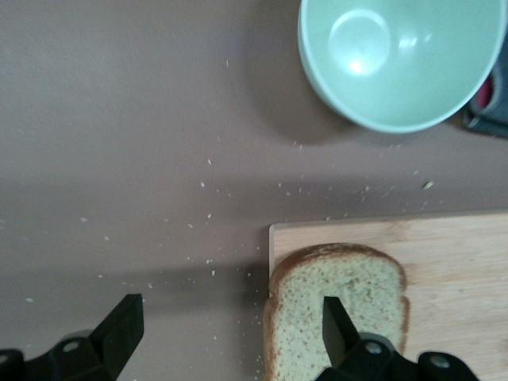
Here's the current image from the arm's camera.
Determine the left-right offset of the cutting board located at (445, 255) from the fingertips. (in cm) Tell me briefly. Should be 16.4 cm right.
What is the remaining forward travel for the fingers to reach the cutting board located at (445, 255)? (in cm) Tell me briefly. I'd say 8.0 cm.
